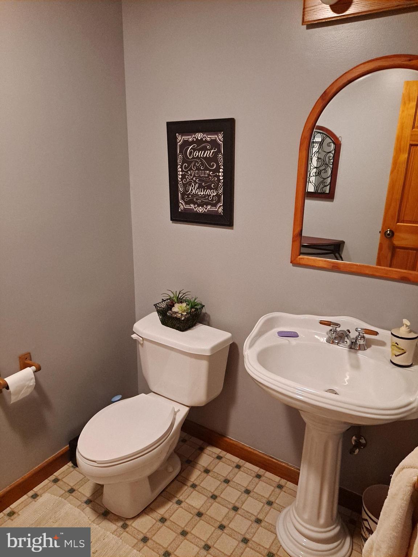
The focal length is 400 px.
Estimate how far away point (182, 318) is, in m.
1.994
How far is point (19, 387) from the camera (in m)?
1.692
